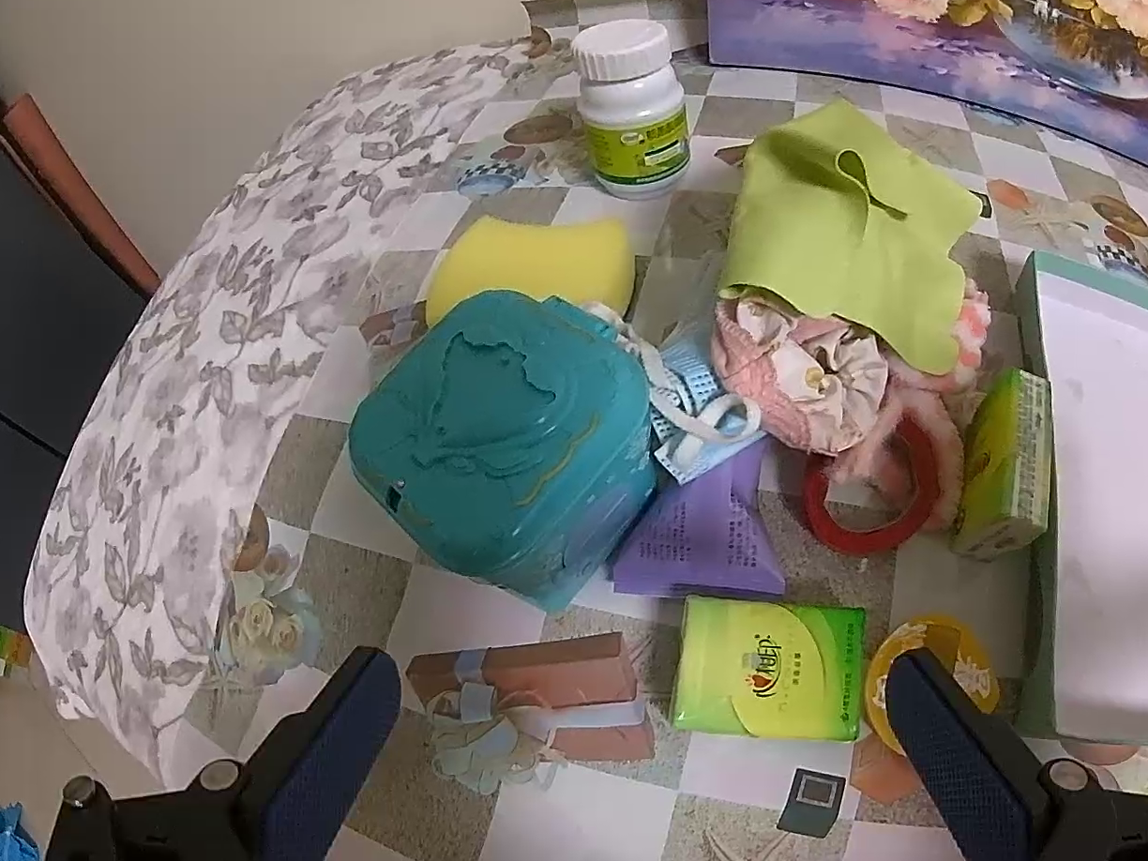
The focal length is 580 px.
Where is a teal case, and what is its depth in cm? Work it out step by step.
Pixel: (503, 438)
Endpoints: (423, 550), (614, 337)
Size in pixels = √((614 − 423)² + (550 − 337)²) = 286 px
Physical size ≈ 7.7 cm
Depth = focal length × physical size ÷ size in pixels = 580 × 7.7 ÷ 286 = 15.6 cm
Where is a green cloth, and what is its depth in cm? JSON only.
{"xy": [847, 226], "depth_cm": 15.5}
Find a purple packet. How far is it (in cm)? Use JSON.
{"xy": [701, 539], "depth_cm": 18.9}
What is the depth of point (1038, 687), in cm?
15.2
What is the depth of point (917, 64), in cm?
28.1
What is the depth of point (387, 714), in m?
0.095
